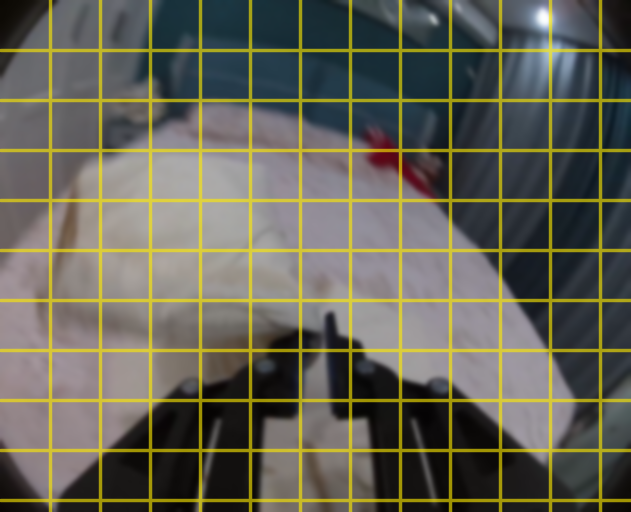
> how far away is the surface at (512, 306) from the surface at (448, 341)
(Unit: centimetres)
roughly 58.5 centimeters
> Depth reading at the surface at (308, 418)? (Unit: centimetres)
roughly 26.9 centimeters
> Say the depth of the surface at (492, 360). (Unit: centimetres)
roughly 48.4 centimeters
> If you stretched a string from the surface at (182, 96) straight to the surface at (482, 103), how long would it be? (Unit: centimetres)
roughly 238.3 centimeters
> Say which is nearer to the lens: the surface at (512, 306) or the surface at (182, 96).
the surface at (512, 306)
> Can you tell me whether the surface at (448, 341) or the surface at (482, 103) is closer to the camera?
the surface at (448, 341)
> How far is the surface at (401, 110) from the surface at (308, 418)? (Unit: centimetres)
roughly 195.1 centimeters
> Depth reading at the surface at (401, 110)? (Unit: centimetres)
roughly 153.1 centimeters
